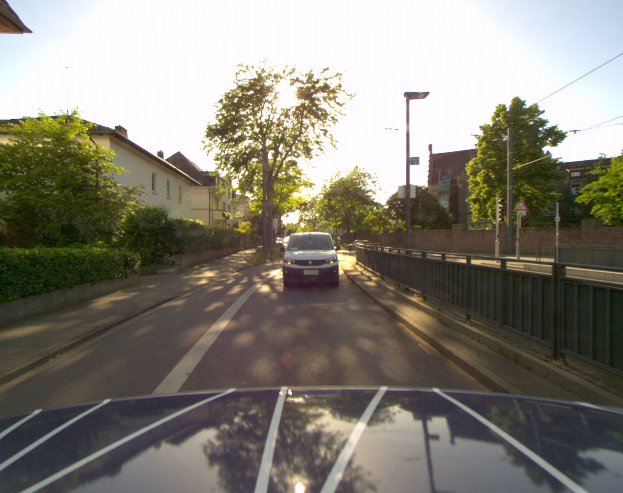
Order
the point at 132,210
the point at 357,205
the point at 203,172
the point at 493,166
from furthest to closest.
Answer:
the point at 357,205
the point at 203,172
the point at 493,166
the point at 132,210

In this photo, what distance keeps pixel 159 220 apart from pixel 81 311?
7.22 metres

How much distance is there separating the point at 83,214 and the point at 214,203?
1031 inches

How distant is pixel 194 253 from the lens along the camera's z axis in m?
14.7

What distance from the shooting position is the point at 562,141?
101ft

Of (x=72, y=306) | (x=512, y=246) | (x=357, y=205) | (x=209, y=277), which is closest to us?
(x=72, y=306)

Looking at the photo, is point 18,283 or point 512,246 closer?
point 18,283

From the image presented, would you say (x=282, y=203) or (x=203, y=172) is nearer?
(x=203, y=172)

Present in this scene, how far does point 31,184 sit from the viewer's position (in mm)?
11965

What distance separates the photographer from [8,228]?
12.5 meters

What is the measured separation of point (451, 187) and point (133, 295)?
190 feet

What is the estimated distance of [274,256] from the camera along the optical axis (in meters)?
23.5

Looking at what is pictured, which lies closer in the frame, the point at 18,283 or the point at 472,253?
the point at 18,283

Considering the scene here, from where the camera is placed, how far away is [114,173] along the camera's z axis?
1373cm

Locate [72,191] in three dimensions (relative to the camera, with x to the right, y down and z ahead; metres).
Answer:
(-11.04, -2.53, 12.52)

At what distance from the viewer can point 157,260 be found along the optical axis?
1326cm

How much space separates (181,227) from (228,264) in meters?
4.74

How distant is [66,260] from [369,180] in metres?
48.5

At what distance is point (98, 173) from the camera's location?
49.0ft

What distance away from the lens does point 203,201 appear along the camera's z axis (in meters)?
37.0

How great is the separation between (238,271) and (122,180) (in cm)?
922

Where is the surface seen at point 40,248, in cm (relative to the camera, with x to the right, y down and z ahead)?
(-1269, 9, 1263)

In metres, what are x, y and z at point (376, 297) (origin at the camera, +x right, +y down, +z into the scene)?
(1.59, 1.27, 7.69)
